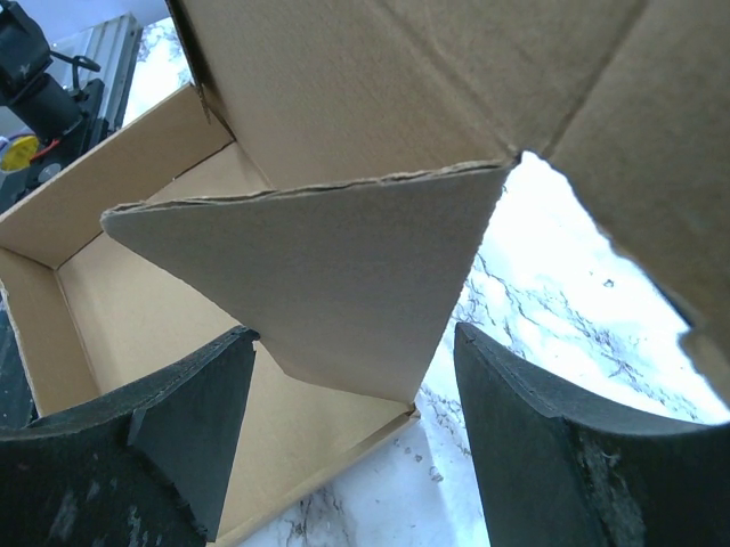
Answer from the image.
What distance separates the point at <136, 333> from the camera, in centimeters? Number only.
32.4

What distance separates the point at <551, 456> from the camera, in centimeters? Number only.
6.9

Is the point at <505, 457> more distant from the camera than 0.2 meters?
no

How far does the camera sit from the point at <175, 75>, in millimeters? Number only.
591

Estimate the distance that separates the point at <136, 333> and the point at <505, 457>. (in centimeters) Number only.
30.5

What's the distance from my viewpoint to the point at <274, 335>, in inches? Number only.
5.8

